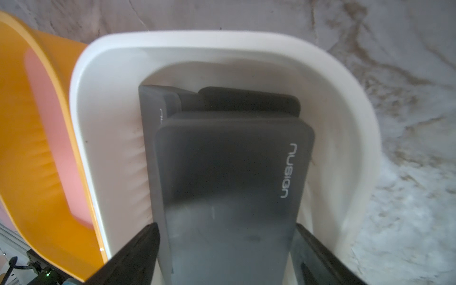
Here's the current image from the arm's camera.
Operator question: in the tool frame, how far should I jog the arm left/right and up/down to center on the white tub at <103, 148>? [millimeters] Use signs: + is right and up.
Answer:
(-91, 31)
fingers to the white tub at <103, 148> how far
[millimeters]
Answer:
104
